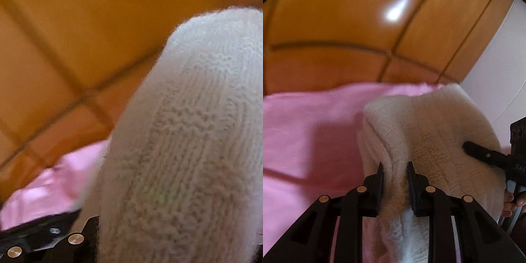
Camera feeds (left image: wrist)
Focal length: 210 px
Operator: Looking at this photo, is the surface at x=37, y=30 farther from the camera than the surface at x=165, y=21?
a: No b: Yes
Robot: b
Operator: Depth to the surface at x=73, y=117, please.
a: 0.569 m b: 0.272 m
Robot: a
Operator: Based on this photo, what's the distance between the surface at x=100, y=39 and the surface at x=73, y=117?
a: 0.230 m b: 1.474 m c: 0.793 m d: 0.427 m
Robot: a
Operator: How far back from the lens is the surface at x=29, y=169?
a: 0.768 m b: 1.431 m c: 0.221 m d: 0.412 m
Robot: a
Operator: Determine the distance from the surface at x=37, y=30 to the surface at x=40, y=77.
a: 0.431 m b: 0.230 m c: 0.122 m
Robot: c
